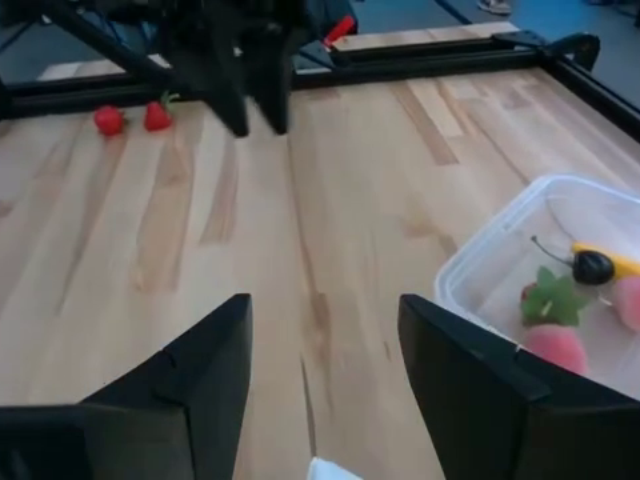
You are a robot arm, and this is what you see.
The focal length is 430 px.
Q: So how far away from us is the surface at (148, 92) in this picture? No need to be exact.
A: 55 centimeters
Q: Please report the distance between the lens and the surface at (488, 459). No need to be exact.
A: 7 centimeters
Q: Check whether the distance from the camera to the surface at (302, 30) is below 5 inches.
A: no
